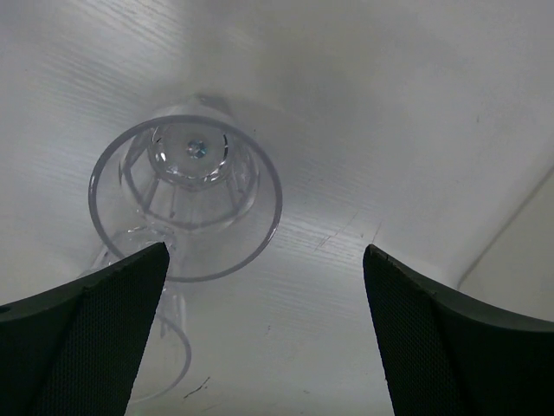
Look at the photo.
What's the spatial distance between the spot at pixel x=548, y=268 and the spot at pixel x=62, y=318? Answer in a sentence. Taking depth into account, the spot at pixel x=548, y=268 and the spot at pixel x=62, y=318 are 32.1 centimeters apart.
I want the one farther from the camera, the spot at pixel x=548, y=268 or the spot at pixel x=72, y=67. Answer in a sentence. Of the pair the spot at pixel x=548, y=268 and the spot at pixel x=72, y=67, the one farther out is the spot at pixel x=548, y=268.
How far into the scene is the spot at pixel x=248, y=233, counting from the camera? Tell me briefly. The spot at pixel x=248, y=233 sits 26.8 centimeters from the camera.
Can you measure the spot at pixel x=135, y=138 to the spot at pixel x=466, y=102? Answer in a sentence. The distance of the spot at pixel x=135, y=138 from the spot at pixel x=466, y=102 is about 23.4 centimeters.
Looking at this photo, would you say the spot at pixel x=62, y=318 is nearer to the camera than the spot at pixel x=466, y=102? Yes.
